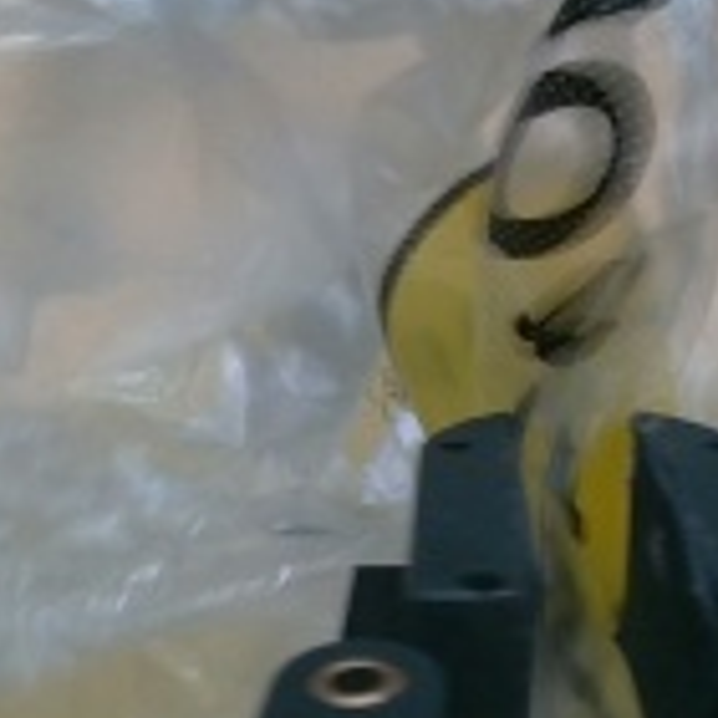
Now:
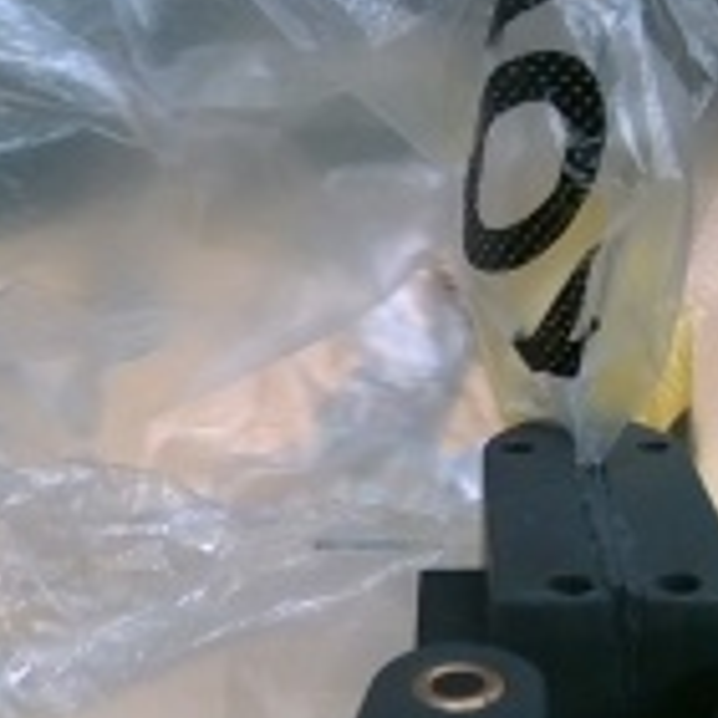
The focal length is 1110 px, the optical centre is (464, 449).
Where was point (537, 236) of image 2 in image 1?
moved
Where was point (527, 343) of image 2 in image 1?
moved
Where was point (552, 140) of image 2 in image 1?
moved
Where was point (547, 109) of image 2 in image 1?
moved
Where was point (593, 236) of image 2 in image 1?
moved
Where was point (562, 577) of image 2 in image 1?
on the gripper
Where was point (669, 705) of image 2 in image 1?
on the gripper
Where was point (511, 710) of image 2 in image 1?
on the gripper
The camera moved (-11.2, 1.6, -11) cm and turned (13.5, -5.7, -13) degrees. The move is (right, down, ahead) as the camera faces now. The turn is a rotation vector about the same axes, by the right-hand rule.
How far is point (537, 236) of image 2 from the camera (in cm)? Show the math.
In image 1: it moved, so can't triangulate
Depth ≈ 12.3 cm
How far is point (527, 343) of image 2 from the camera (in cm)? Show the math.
In image 1: it moved, so can't triangulate
Depth ≈ 12.9 cm
